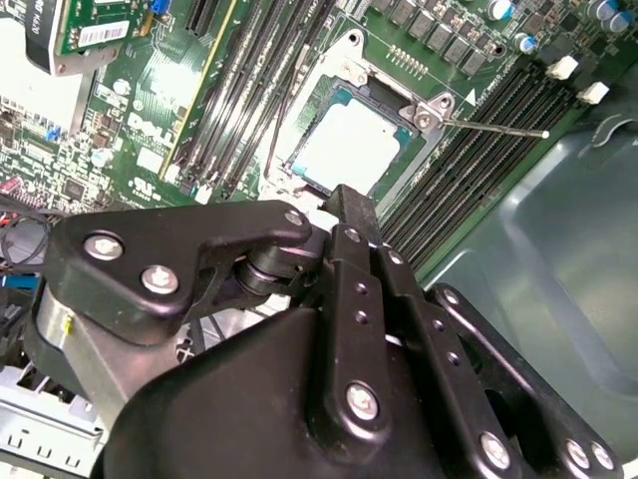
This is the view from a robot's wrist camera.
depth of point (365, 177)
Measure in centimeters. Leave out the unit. 21.9
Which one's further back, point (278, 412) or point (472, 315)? point (472, 315)
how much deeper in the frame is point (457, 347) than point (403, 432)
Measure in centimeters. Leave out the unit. 2.1
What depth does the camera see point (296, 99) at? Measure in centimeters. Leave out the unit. 20.6
